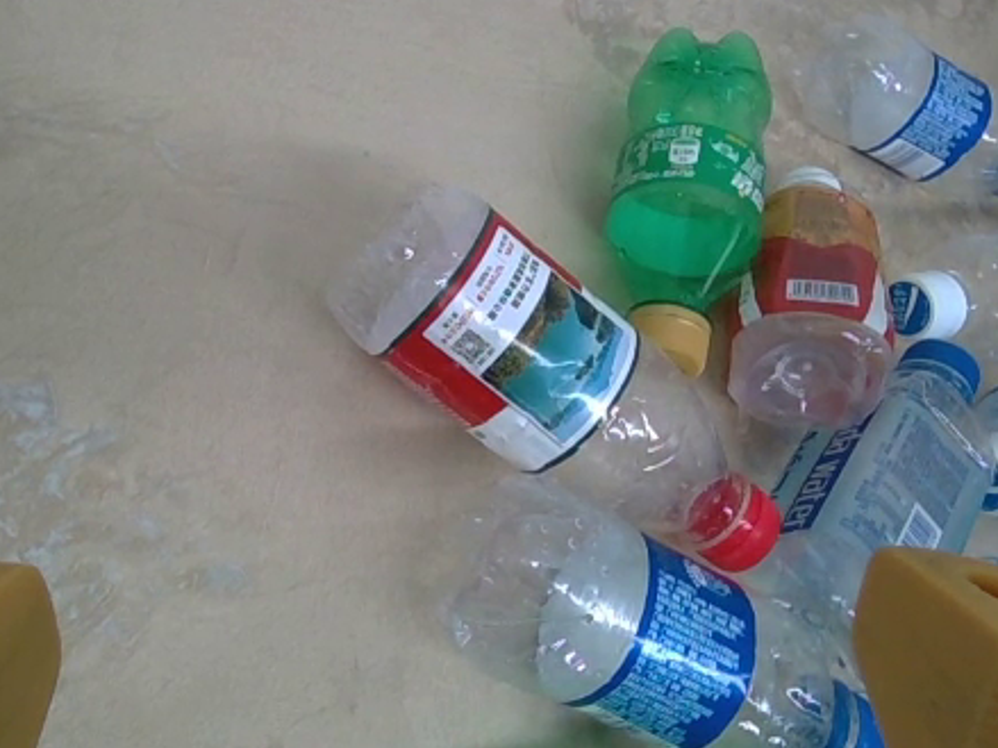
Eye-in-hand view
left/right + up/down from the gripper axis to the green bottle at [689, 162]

The in-plane displacement from the gripper axis to the green bottle at [689, 162] amounts to 9.4 cm right and 4.1 cm down.

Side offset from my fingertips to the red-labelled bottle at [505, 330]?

To line the gripper up with the red-labelled bottle at [505, 330], it needs to move 1.8 cm right.

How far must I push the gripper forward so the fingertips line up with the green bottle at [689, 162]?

The approach depth from the fingertips to the green bottle at [689, 162] is about 25.6 cm.

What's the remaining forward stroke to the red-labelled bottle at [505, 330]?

The approach depth from the fingertips to the red-labelled bottle at [505, 330] is about 16.2 cm.

